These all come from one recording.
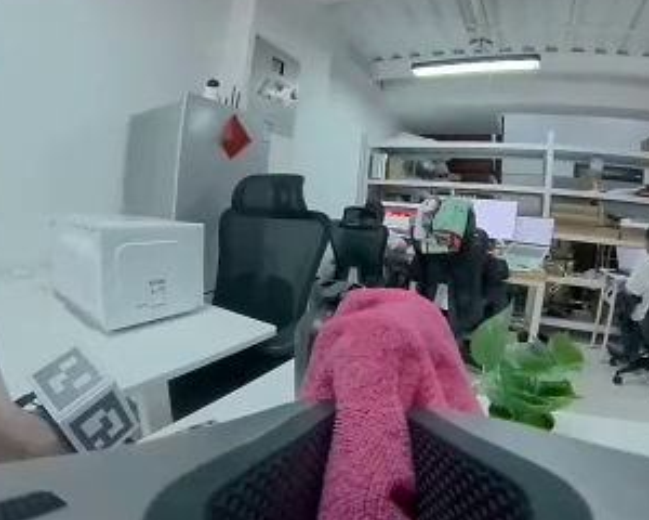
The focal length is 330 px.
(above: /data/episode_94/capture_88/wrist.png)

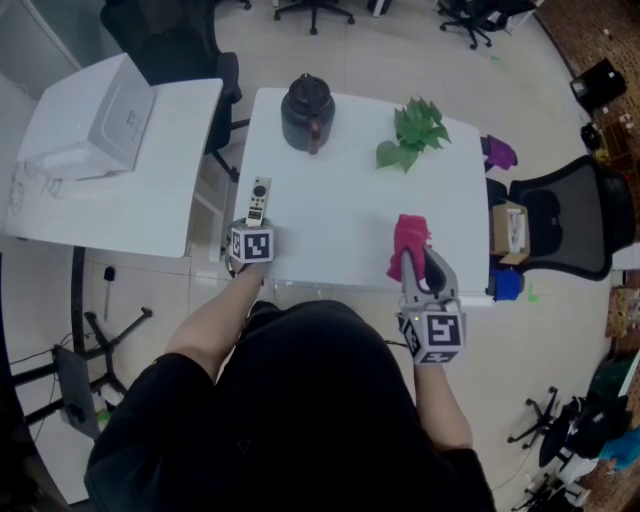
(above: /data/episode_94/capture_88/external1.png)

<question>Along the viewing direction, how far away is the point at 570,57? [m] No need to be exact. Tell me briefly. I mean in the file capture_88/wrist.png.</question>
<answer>Maybe 2.3 metres.</answer>
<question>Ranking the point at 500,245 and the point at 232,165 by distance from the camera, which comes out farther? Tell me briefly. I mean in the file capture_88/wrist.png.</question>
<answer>The point at 500,245 is the farther one.</answer>
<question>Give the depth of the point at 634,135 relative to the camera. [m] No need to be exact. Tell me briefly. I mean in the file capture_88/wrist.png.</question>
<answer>The depth is 3.2 metres.</answer>
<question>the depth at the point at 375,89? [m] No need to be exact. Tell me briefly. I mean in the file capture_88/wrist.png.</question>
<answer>It's about 3.5 metres away.</answer>
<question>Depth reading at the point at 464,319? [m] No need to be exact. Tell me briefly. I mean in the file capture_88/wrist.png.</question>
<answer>Maybe 1.9 metres.</answer>
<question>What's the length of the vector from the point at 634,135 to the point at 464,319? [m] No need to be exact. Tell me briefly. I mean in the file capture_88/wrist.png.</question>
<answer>The distance is about 4.3 metres.</answer>
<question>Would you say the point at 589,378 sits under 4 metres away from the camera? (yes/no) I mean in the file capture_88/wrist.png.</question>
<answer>yes</answer>
